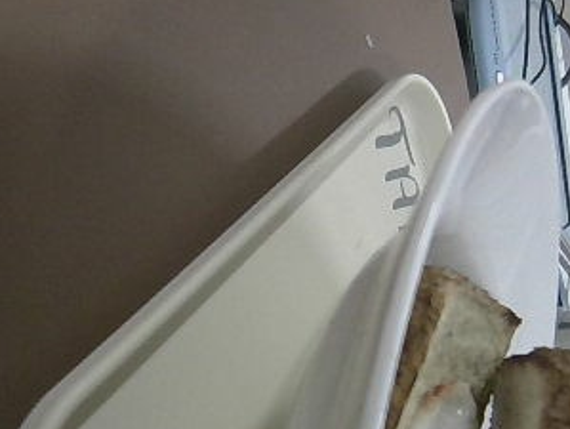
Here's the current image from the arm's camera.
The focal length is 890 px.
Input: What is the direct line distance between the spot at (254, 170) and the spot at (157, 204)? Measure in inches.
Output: Approximately 2.0 inches.
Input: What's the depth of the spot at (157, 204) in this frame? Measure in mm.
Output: It's roughly 219 millimeters from the lens.
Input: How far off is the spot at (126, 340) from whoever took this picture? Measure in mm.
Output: It's about 198 millimeters away.
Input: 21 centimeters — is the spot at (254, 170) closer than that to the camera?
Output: no
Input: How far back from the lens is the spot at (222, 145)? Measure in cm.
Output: Estimated at 24.9 centimeters.
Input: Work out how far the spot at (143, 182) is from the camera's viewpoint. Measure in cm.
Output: The depth is 21.5 centimeters.
